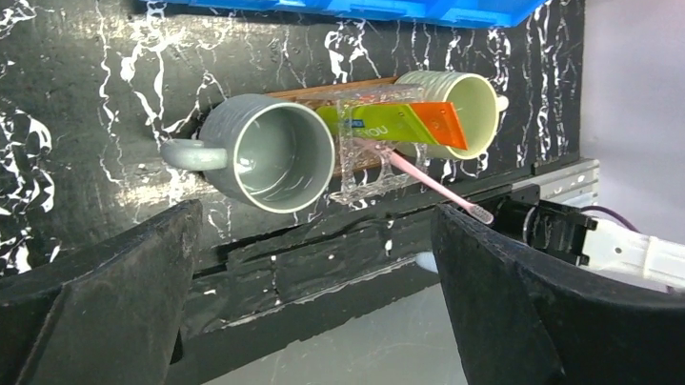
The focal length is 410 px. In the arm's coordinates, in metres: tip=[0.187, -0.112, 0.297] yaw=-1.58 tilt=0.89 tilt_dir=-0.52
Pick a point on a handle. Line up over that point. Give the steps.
Handle: at (187, 154)
Going straight down, the gripper lands at: (188, 157)
Gap right in the image: about -0.001 m
Gap up in the image: about 0.001 m
Image right, in the arm's axes = (cos(yaw), sin(yaw)) = (cos(-1.58), sin(-1.58)) = (-0.009, -1.000)
Image up, in the arm's axes = (-sin(yaw), cos(yaw)) = (1.000, -0.009)
Move = gap right * image right + gap up * image up = -0.001 * (-0.009, -1.000) + 0.001 * (1.000, -0.009) = (0.001, 0.001) m
New position = tip + move = (0.187, -0.112) + (0.001, 0.001) = (0.188, -0.111) m
Length of the move = sqrt(0.001^2 + 0.001^2) = 0.001 m
Lined up to begin with (within 0.02 m)? 0.001 < 0.02, so yes
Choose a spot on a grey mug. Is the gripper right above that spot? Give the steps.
Grey mug: at (262, 150)
Going straight down, the gripper lands at: (188, 157)
Gap right in the image: about 0.095 m
Gap up in the image: about -0.007 m
Image right, in the arm's axes = (cos(yaw), sin(yaw)) = (cos(-1.58), sin(-1.58)) = (-0.009, -1.000)
Image up, in the arm's axes = (-sin(yaw), cos(yaw)) = (1.000, -0.009)
Move = gap right * image right + gap up * image up = 0.095 * (-0.009, -1.000) + (-0.007) * (1.000, -0.009) = (-0.008, -0.095) m
New position = tip + move = (0.187, -0.112) + (-0.008, -0.095) = (0.179, -0.207) m
Length of the move = sqrt((-0.008)^2 + (-0.095)^2) = 0.095 m
Lined up (within 0.02 m)? 0.095 >= 0.02, so no
